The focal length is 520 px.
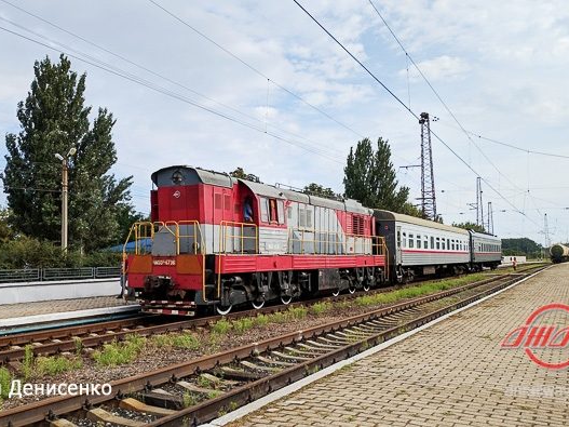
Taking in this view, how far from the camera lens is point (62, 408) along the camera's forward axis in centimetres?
535

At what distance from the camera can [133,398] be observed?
236 inches

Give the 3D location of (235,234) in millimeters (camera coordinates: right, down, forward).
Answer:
(-1375, 580, 14564)

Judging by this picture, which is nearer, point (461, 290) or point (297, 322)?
point (297, 322)

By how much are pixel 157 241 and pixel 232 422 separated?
9124mm

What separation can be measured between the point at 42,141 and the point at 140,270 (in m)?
17.5

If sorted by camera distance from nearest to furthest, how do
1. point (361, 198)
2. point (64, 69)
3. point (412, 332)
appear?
1. point (412, 332)
2. point (64, 69)
3. point (361, 198)

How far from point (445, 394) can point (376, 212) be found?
747 inches

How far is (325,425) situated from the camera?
5.08m

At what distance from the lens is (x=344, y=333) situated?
36.6 feet

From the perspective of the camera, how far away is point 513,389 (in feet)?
21.9

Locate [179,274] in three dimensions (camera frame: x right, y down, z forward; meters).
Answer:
(-2.60, 1.50, 12.71)

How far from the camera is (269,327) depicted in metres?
12.1

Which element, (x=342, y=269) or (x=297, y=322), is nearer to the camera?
(x=297, y=322)

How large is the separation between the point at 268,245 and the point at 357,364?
24.7 ft

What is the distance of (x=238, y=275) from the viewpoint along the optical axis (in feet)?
45.5

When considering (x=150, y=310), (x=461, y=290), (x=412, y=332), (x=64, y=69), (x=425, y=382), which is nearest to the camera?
(x=425, y=382)

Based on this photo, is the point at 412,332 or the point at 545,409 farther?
the point at 412,332

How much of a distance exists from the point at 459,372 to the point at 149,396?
436cm

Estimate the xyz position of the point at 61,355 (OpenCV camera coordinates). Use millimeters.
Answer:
(-3757, 2381, 8477)

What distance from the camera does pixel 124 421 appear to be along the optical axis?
5.21 meters

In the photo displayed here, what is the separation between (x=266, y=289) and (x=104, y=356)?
714 centimetres

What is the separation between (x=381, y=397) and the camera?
6.14 meters
